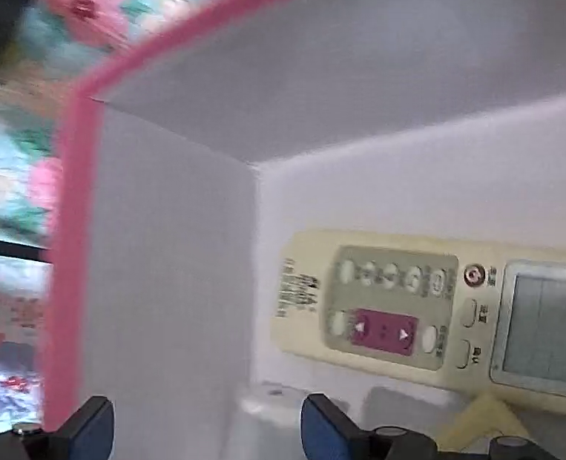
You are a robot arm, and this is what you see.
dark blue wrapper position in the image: No dark blue wrapper in this image.
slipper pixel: Can't see any slipper.
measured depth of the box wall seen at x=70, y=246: 18.2cm.
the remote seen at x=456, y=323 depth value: 17.8cm.
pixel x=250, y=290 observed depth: 25.5cm.
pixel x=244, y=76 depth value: 18.9cm.
